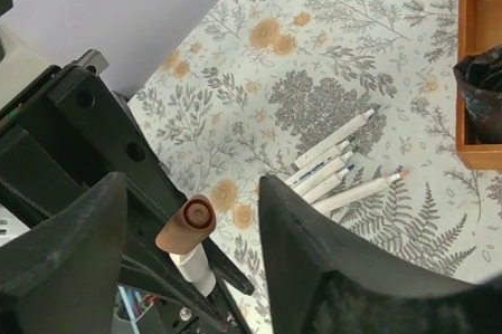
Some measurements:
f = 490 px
width of the brownish cap ... 0.5 inches
closer to viewer the pen seen at (356,123) vs the brownish cap ... the brownish cap
